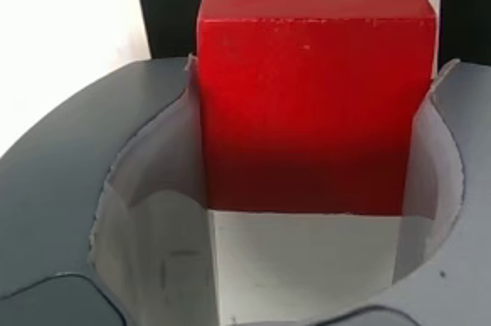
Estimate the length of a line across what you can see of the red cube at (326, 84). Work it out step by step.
Physical span ≈ 3.8 cm
Endpoints: (199, 84), (429, 84)
Span in pixels = 429 − 199 = 230 px
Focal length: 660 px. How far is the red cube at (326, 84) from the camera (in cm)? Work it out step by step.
Distance from the camera = focal length × physical span / span in pixels = 660 × 3.8 / 230 = 10.9 cm
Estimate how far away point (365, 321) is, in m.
0.063
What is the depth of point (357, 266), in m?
0.221
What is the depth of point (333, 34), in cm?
10.6
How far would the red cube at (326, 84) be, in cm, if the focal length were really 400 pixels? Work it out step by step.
Distance from the camera = focal length × physical span / span in pixels = 400 × 3.8 / 230 = 6.6 cm
